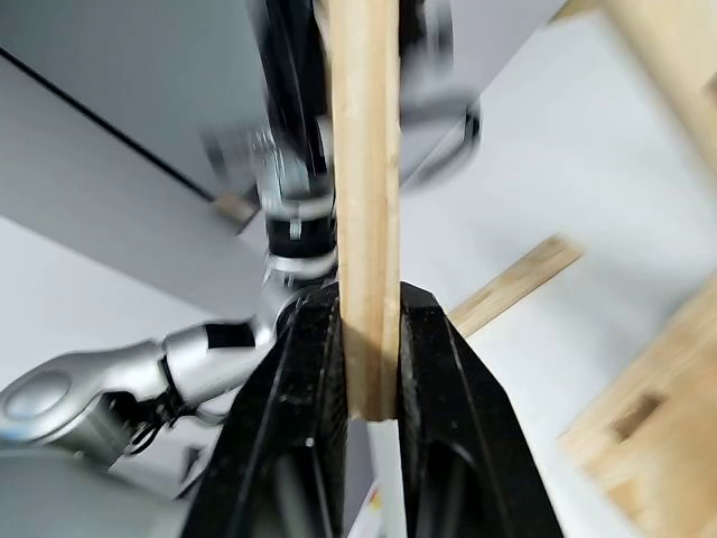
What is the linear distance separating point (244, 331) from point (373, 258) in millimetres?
282

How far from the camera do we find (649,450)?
200mm

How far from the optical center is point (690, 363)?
0.207 meters

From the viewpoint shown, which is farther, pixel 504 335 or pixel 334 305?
pixel 504 335

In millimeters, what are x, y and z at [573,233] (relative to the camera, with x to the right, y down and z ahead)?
(223, -48, 367)

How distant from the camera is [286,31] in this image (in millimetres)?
127

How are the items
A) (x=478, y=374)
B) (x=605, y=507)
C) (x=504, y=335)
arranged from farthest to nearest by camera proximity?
(x=504, y=335), (x=605, y=507), (x=478, y=374)

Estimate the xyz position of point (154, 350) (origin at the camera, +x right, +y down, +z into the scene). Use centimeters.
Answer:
(-18.6, 6.3, 29.9)

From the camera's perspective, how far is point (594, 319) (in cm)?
29.6

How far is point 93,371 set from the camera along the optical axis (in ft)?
0.900

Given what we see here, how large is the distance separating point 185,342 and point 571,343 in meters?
0.343

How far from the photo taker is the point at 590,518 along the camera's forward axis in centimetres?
22.1

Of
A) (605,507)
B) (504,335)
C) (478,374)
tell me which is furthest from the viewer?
(504,335)

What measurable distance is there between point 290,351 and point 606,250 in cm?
35.9

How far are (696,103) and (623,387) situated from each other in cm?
17.6

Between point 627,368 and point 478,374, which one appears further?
point 627,368

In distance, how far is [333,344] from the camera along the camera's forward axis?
0.222 ft

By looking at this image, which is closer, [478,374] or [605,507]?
[478,374]

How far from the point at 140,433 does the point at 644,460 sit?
14.50 inches

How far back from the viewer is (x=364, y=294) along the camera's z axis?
0.240ft

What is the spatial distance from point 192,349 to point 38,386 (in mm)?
108

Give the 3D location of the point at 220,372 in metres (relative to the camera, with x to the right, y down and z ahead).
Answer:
(-0.131, 0.085, 0.305)

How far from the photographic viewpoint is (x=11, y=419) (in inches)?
9.59
